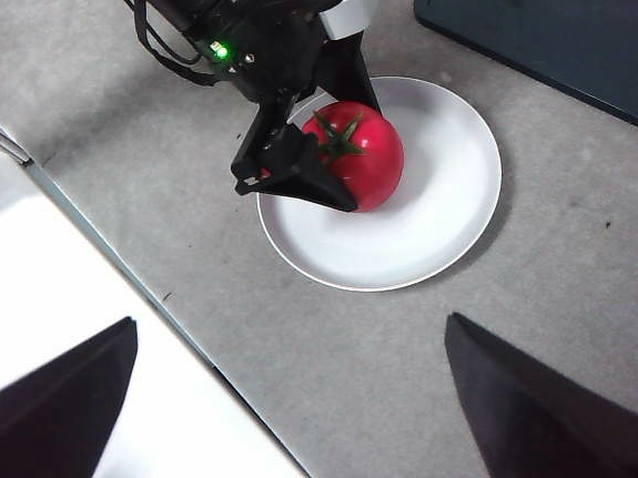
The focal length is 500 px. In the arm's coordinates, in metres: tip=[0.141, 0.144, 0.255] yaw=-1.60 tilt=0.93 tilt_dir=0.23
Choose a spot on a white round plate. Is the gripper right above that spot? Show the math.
White round plate: pixel (390, 247)
Spot straight below the gripper: (410, 432)
Error right in the picture ~ 0.000 m
Error up in the picture ~ 0.123 m
Picture right, in the arm's axes = (cos(yaw), sin(yaw)) = (cos(-1.60), sin(-1.60)) = (-0.029, -1.000)
Picture up, in the arm's axes = (-sin(yaw), cos(yaw)) = (1.000, -0.029)
Move = error right * picture right + error up * picture up = 0.000 * (-0.029, -1.000) + 0.123 * (1.000, -0.029) = (0.123, -0.004) m
New position = tip + move = (0.141, 0.144) + (0.123, -0.004) = (0.264, 0.140) m
Length of the move = sqrt(0.123**2 + (-0.004)**2) = 0.123 m
Lined up (within 0.02 m)? 0.123 >= 0.02, so no
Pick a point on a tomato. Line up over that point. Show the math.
Tomato: pixel (361, 144)
Spot straight below the gripper: (410, 432)
Error right in the picture ~ -0.005 m
Error up in the picture ~ 0.172 m
Picture right, in the arm's axes = (cos(yaw), sin(yaw)) = (cos(-1.60), sin(-1.60)) = (-0.029, -1.000)
Picture up, in the arm's axes = (-sin(yaw), cos(yaw)) = (1.000, -0.029)
Move = error right * picture right + error up * picture up = -0.005 * (-0.029, -1.000) + 0.172 * (1.000, -0.029) = (0.172, 0.000) m
New position = tip + move = (0.141, 0.144) + (0.172, 0.000) = (0.313, 0.144) m
Length of the move = sqrt(0.172**2 + 0.000**2) = 0.172 m
Lined up before moving (within 0.02 m)? 0.172 >= 0.02, so no
